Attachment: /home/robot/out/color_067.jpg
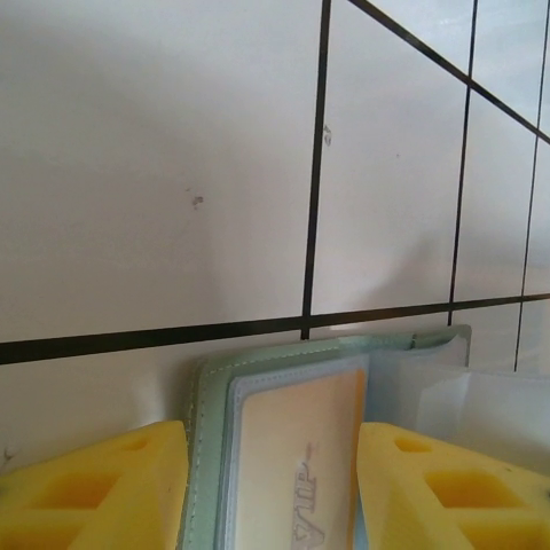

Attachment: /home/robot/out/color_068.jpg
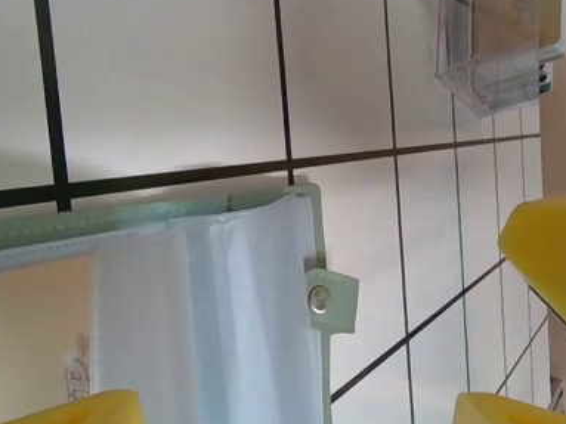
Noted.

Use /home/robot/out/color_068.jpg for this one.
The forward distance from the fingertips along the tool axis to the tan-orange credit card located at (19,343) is 0.030 metres.
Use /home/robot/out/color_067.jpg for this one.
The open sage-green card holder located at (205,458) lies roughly 0.021 metres from the fingertips.
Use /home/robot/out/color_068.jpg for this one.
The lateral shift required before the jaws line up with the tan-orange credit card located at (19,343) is 0.060 metres to the left.
